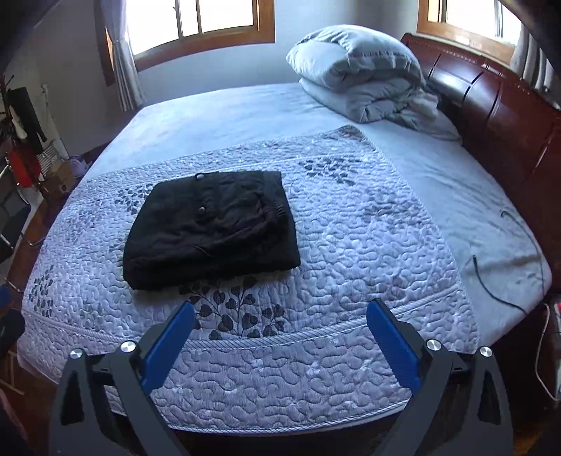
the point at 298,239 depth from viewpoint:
42.1 cm
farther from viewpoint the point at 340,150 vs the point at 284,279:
The point at 340,150
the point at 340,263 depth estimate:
38.0 cm
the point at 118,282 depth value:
36.2 cm
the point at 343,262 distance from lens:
38.1 cm
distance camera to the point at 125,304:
33.2 cm
